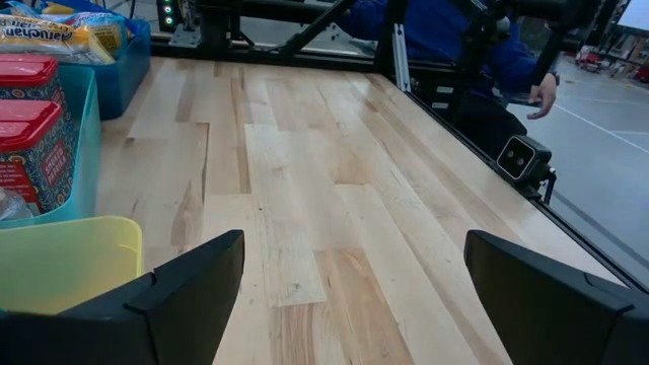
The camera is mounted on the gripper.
**Guess how far the surface at <314, 71> is from the lens. Answer in a sentence.**
The surface at <314, 71> sits 688 millimeters from the camera.

**Tell me the distance from the viewpoint to the surface at <476, 47>. Answer in a sentence.**
Along the camera's viewing axis, the surface at <476, 47> is 770 millimeters out.

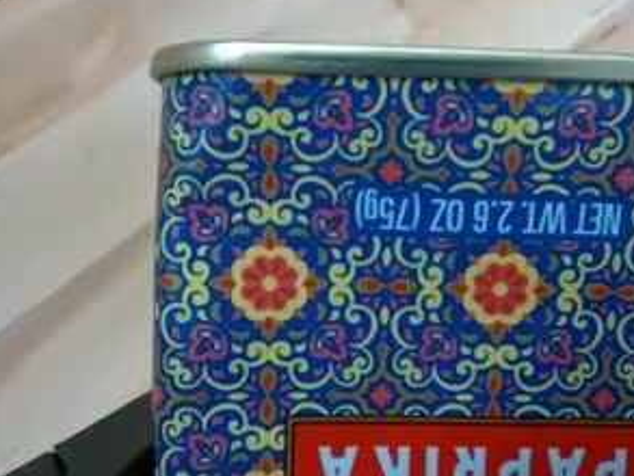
**Guess how far the surface at <319, 174> is from the lens. Answer in a sentence.**
The surface at <319, 174> sits 65 millimeters from the camera.

**Tell me the distance from the viewpoint to the surface at <288, 109>. Answer in a sentence.**
Along the camera's viewing axis, the surface at <288, 109> is 65 millimeters out.

